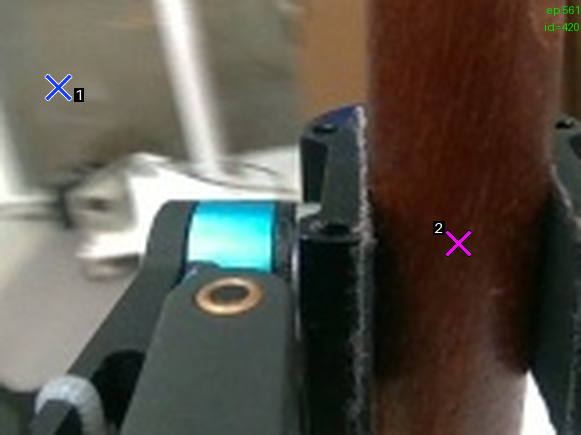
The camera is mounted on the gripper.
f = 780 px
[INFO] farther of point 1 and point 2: point 1
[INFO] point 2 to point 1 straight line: 2.8 m
